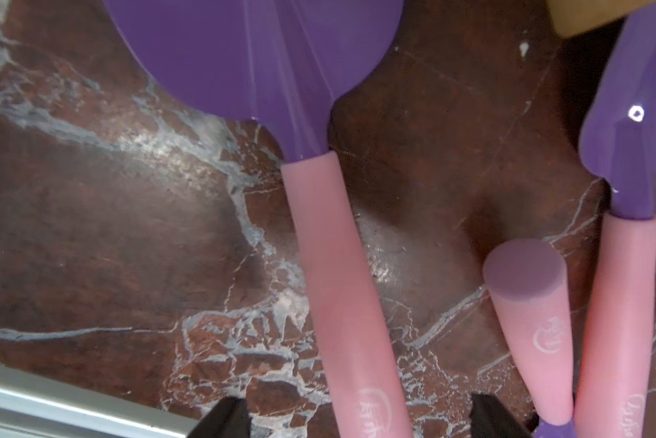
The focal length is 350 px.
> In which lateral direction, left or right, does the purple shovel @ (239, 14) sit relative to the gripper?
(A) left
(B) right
(A)
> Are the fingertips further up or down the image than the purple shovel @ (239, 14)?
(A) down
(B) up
(A)
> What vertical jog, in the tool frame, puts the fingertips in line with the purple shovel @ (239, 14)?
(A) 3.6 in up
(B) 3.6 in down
(A)
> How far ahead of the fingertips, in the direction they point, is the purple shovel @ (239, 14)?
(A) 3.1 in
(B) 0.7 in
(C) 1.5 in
(C)
